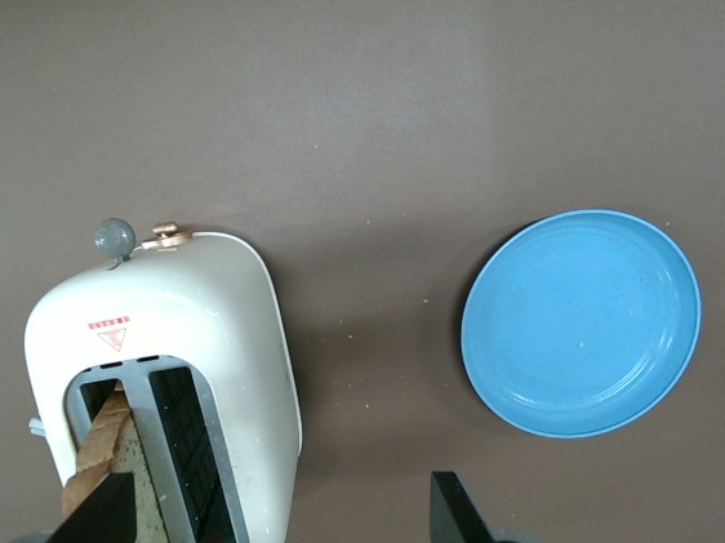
Would the cream toaster be on the right or left hand side of a person looking over the camera's shoulder?
Left
Which thirds line would the blue plate located at (582, 324) have to cross the centre of the frame to reach: left or right?
Left
Would the cream toaster be right of centre in a horizontally flipped copy of this image?
Yes
